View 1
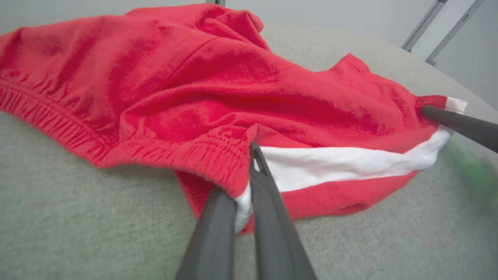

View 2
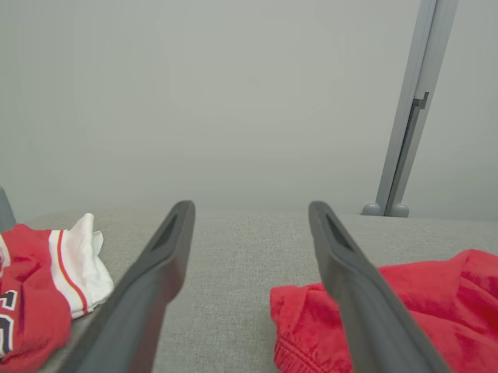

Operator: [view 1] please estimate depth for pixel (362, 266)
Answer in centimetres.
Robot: approximately 10.8 cm
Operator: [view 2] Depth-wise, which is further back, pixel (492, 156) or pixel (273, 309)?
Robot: pixel (492, 156)
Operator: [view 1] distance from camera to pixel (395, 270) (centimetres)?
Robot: approximately 11.1 cm
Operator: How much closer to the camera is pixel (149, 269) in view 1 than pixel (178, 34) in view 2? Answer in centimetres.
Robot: 49.4 cm
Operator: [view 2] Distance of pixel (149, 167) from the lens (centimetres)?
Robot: approximately 70.4 cm
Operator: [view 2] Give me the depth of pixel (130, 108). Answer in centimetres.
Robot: approximately 64.8 cm
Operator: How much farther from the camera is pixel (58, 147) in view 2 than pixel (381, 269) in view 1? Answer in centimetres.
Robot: 59.2 cm
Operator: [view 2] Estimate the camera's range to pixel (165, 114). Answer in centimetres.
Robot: approximately 64.8 cm
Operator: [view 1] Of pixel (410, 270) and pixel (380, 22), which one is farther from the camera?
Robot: pixel (380, 22)
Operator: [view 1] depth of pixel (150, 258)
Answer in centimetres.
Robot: approximately 8.7 cm
